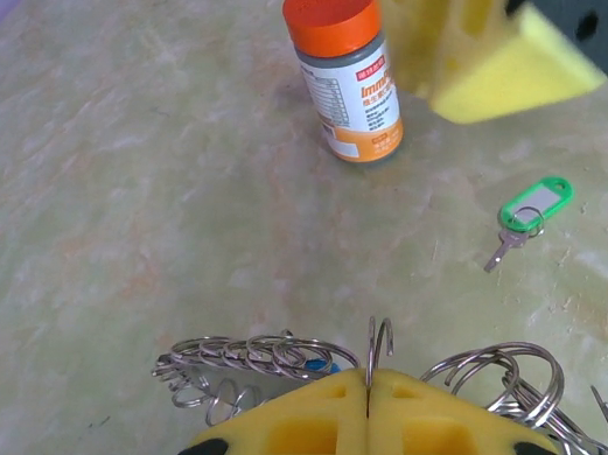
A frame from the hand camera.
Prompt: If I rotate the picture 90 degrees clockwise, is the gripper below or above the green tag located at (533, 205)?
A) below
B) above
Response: B

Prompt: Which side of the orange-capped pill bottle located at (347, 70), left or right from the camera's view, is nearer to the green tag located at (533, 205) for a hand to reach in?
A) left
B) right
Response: B

